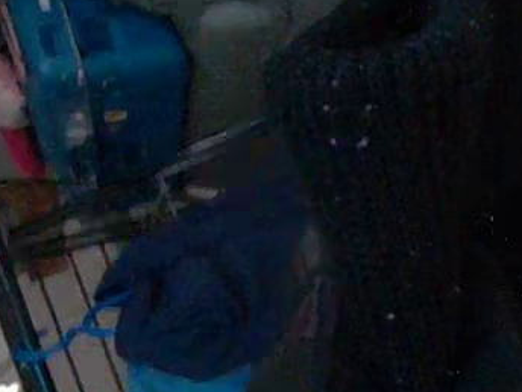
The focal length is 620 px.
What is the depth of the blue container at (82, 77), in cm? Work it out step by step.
True size ≈ 27.4 cm
Edge pixels: (26, 93), (184, 50)
Size in the image = √((184 - 26)² + (93 - 50)²) = 164 px
Depth = focal length × true size / size in the image = 620 × 27.4 / 164 = 103.6 cm
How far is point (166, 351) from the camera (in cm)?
66.6
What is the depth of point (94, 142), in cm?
117.0
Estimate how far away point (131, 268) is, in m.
0.748
